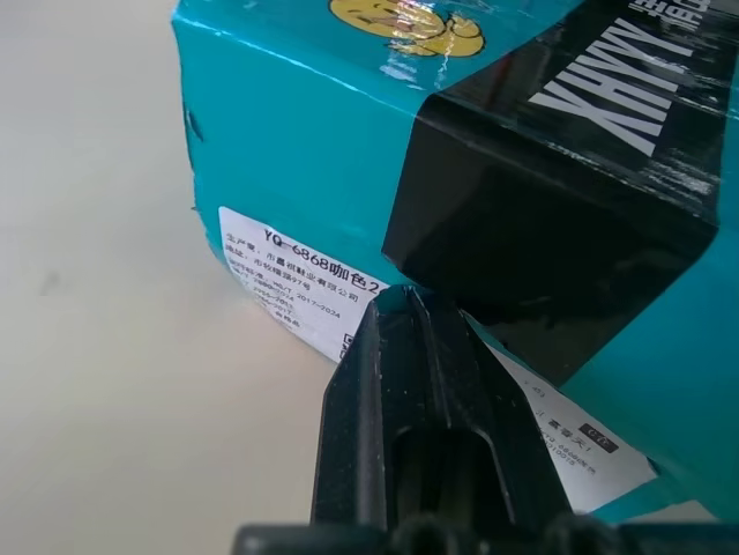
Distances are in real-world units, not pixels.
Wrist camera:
### dist pixel (525,46) to pixel (447,74)? Don't use digits.
two centimetres

### Determine the distance from pixel (278,222) to pixel (229,130). Don't use digits.
two centimetres

### What's the distance from my viewpoint to pixel (229,130)? Don't use digits.
nine centimetres

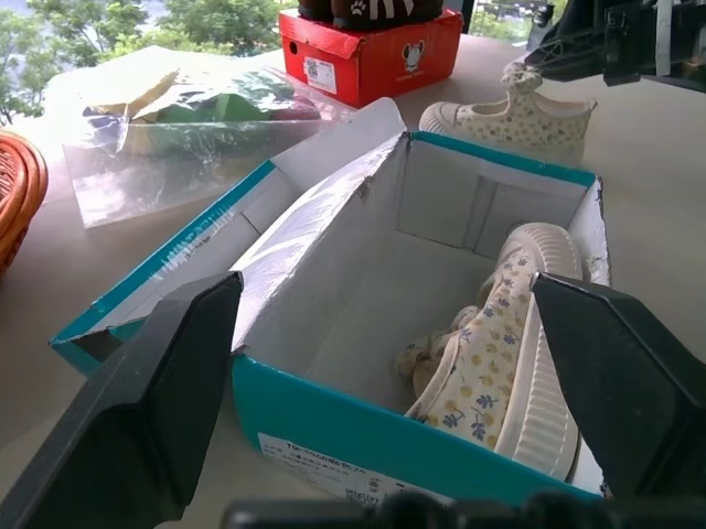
### dist pixel (316,488) to pixel (341,224)? Don't use digits.
thirteen centimetres

### Determine the distance from pixel (29,168) to pixel (442,240). Don't use digits.
twenty-seven centimetres

### What's the distance from my viewpoint to pixel (608,402)? Don't use digits.
seven centimetres

